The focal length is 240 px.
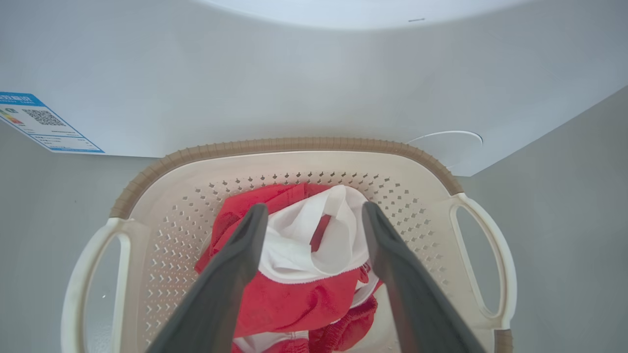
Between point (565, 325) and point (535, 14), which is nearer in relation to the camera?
point (535, 14)

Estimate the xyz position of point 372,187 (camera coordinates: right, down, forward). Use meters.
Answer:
(0.062, 0.019, 0.258)

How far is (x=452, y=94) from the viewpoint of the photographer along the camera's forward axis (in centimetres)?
20.5

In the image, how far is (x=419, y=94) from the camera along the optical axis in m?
0.205

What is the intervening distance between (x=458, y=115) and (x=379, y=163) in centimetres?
9.1

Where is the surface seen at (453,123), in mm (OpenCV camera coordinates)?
(143, -48, 246)

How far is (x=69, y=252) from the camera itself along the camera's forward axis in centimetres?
28.5

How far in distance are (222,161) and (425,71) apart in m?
0.188

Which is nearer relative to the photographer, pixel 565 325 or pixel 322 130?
pixel 322 130

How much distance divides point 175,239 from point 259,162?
12.1 cm

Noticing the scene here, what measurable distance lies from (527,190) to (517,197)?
0.111 ft

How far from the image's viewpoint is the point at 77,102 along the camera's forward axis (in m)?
0.198

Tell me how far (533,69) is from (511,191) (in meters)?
0.335

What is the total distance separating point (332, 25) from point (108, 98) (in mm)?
194

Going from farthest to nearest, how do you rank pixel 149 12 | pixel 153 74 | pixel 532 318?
pixel 532 318
pixel 153 74
pixel 149 12

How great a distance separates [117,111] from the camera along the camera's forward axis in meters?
0.211

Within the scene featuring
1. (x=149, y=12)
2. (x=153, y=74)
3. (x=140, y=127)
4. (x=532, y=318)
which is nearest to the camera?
(x=149, y=12)

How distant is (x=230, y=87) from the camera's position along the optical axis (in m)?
0.191

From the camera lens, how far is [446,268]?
205mm

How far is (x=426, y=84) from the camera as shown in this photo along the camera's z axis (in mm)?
193

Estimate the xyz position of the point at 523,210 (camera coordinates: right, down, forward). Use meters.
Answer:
(0.371, 0.073, 0.414)

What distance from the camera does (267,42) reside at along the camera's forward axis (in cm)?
15.6
